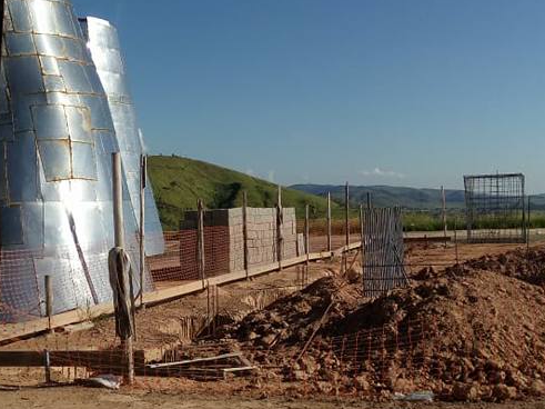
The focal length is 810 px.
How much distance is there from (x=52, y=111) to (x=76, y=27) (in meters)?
2.00

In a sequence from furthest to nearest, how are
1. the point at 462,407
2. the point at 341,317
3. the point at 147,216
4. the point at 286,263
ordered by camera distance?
the point at 286,263 > the point at 147,216 > the point at 341,317 > the point at 462,407

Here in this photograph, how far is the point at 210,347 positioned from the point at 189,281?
7.25 meters

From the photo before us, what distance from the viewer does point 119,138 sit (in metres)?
16.7

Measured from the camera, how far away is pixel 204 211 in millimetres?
16865

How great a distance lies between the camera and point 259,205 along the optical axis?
64.3 meters

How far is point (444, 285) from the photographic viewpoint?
28.5 feet

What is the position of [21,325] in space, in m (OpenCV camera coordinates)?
(-3.22, 1.54, 10.32)

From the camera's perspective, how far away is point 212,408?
21.2 feet

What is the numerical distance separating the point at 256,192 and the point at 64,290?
59.6 meters

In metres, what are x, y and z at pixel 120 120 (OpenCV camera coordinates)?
(-3.24, -1.78, 17.10)

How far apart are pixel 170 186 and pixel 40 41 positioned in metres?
49.0

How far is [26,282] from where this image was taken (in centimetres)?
1151

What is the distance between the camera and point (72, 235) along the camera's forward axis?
39.5 ft

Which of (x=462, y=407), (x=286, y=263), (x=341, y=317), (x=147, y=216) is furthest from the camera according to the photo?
(x=286, y=263)

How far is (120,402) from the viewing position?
6.72m

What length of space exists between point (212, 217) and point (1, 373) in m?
9.42

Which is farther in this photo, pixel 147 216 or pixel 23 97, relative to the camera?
pixel 147 216

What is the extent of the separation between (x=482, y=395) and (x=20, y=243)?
7.48 meters

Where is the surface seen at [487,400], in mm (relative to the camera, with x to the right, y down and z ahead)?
(1703, 1550, 6489)

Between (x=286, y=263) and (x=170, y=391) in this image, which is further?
(x=286, y=263)

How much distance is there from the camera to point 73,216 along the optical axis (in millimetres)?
12133

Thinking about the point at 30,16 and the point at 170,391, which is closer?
the point at 170,391
